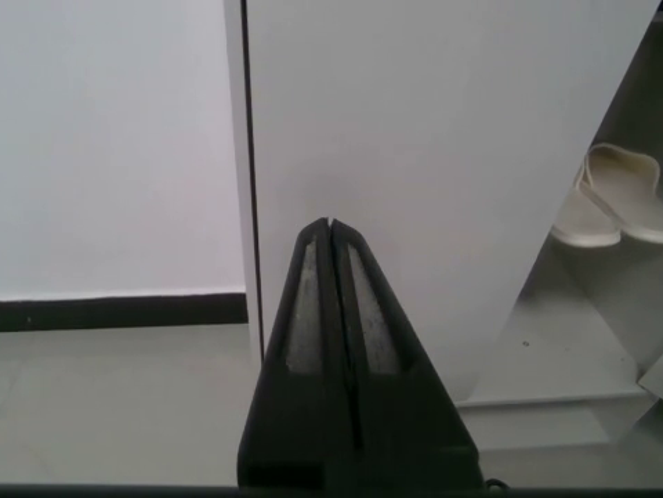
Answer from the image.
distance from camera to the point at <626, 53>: 272 mm
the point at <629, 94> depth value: 596 mm
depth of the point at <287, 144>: 267 mm
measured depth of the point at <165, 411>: 622 mm
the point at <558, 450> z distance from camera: 644 mm
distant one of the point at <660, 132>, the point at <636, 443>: the point at <636, 443>
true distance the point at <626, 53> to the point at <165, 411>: 630 mm
